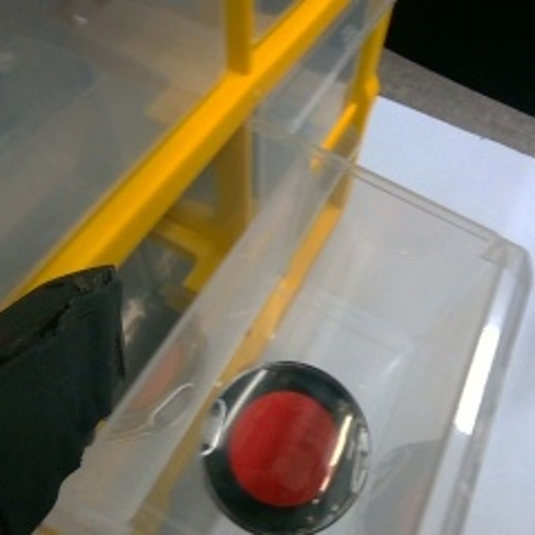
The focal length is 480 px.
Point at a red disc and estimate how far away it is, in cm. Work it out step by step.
Pixel: (281, 444)
Endpoints: (283, 391), (283, 504)
Span in the image = 504 − 391 = 113 px
Physical span ≈ 3.9 cm
Distance = focal length × physical span ÷ span in the image = 480 × 3.9 ÷ 113 = 16.6 cm
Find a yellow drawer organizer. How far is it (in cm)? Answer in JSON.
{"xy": [52, 143], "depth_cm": 9.2}
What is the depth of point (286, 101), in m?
0.162
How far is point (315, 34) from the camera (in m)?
0.167
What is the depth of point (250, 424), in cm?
17.5
